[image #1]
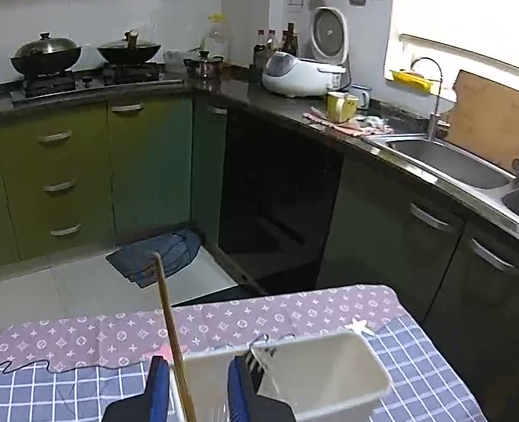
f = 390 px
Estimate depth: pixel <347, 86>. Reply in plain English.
The distance from the camera to pixel <347, 86> is 1.62 m.
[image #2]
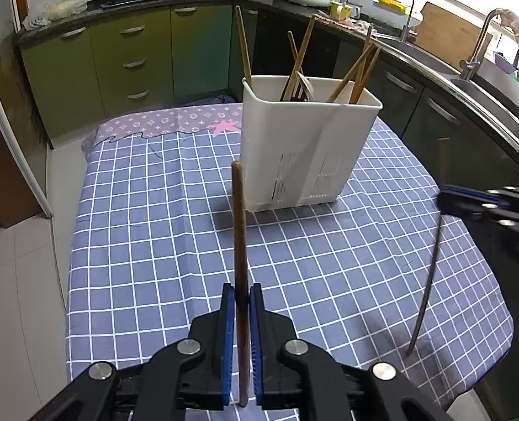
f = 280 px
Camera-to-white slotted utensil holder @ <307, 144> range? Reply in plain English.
The white slotted utensil holder @ <307, 144> sits 0.28 m from the camera.
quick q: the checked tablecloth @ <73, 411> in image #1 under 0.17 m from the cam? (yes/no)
no
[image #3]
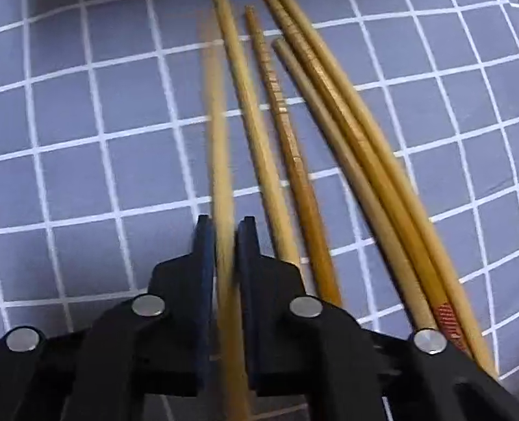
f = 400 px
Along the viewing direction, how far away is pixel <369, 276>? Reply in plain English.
The depth of pixel <369, 276> is 0.14 m.
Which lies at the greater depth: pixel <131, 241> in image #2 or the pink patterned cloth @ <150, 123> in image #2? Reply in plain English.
Of pixel <131, 241> in image #2 and the pink patterned cloth @ <150, 123> in image #2, the one sitting further away is the pink patterned cloth @ <150, 123> in image #2.
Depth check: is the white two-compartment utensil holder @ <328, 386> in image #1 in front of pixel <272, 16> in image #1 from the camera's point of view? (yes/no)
yes
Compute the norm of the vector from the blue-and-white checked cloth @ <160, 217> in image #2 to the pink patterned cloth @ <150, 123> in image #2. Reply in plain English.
Taking depth into account, the blue-and-white checked cloth @ <160, 217> in image #2 and the pink patterned cloth @ <150, 123> in image #2 are 0.22 m apart.
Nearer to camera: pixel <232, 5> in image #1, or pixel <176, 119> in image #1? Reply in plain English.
Of pixel <176, 119> in image #1 and pixel <232, 5> in image #1, the one nearer the lens is pixel <176, 119> in image #1.
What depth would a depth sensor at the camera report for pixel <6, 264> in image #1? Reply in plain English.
Relative to the camera, pixel <6, 264> in image #1 sits at a depth of 1.50 m.
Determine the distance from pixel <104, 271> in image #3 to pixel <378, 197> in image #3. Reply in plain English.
As the crow flies, pixel <104, 271> in image #3 to pixel <378, 197> in image #3 is 0.10 m.
